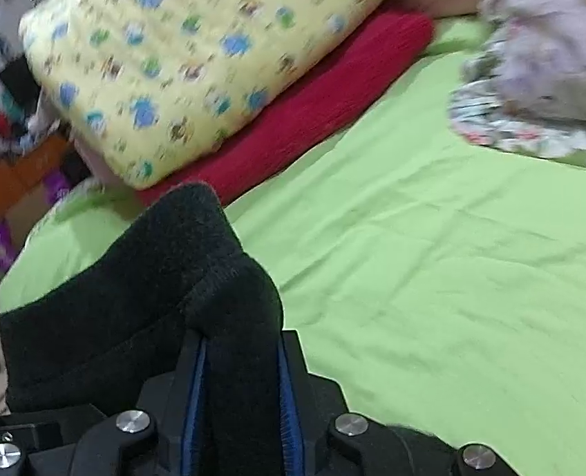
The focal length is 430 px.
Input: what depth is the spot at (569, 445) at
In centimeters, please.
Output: 18.0 cm
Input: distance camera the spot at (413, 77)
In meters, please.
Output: 0.503 m
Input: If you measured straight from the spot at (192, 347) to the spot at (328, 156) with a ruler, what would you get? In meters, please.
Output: 0.394 m
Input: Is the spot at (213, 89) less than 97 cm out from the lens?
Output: yes
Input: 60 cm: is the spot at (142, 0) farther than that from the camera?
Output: no
